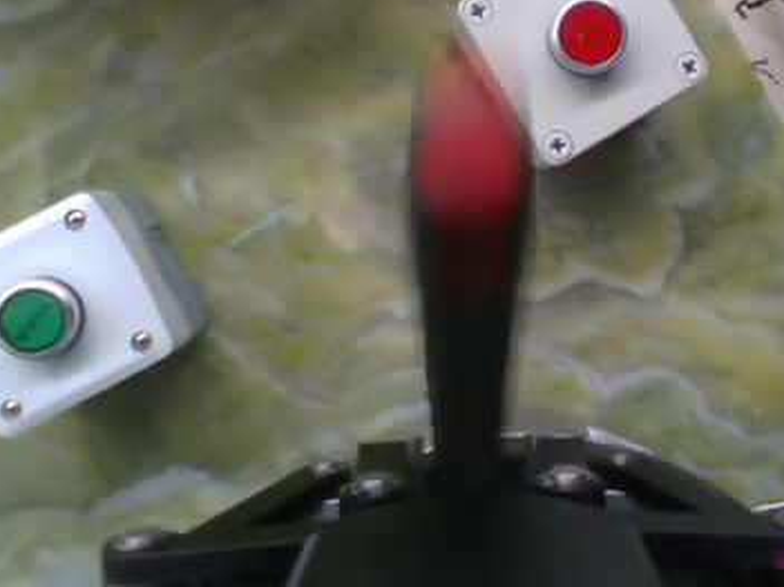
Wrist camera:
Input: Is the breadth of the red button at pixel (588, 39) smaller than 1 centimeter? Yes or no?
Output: No
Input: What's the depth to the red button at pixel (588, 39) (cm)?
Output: Around 37.2 centimeters
